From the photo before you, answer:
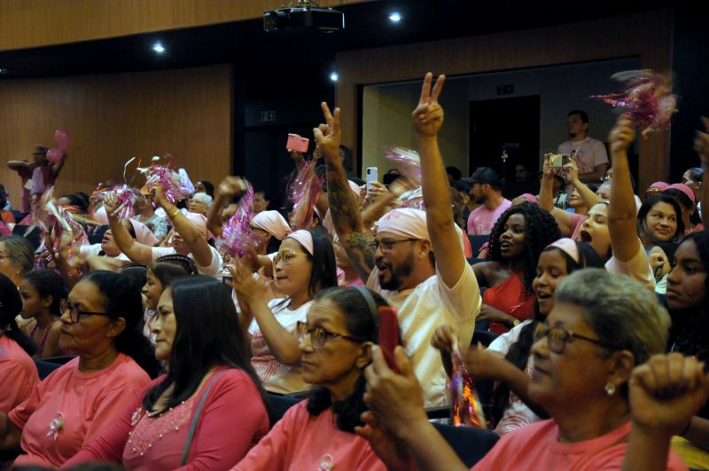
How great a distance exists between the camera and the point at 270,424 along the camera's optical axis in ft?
8.82

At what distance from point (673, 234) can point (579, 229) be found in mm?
507

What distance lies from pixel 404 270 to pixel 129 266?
179cm

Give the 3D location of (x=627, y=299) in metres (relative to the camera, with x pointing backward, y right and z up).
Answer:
(-1.71, 0.54, -0.12)

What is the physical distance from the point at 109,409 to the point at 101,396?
0.08m

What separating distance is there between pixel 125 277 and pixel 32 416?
0.60 meters

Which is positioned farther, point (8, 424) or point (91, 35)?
point (91, 35)

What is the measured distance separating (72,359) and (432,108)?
1901 millimetres

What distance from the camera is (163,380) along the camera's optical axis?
2859 millimetres

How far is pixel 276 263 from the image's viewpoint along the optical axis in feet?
11.9

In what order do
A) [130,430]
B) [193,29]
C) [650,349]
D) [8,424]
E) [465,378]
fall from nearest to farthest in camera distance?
[650,349] < [465,378] < [130,430] < [8,424] < [193,29]

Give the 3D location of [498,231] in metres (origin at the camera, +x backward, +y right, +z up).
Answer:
(-4.16, 0.69, 0.02)

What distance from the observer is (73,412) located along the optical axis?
3.08 m

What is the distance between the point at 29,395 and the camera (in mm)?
3523

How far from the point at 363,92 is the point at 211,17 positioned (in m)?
2.32

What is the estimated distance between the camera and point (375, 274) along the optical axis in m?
3.49

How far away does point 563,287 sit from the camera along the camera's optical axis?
1804 mm

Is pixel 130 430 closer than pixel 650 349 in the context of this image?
No

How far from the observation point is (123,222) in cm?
564

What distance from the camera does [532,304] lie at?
3799mm

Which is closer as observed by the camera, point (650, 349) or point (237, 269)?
point (650, 349)

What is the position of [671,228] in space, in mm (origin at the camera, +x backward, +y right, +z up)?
(-4527, 1643, 37)

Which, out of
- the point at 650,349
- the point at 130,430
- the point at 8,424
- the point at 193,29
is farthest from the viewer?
the point at 193,29
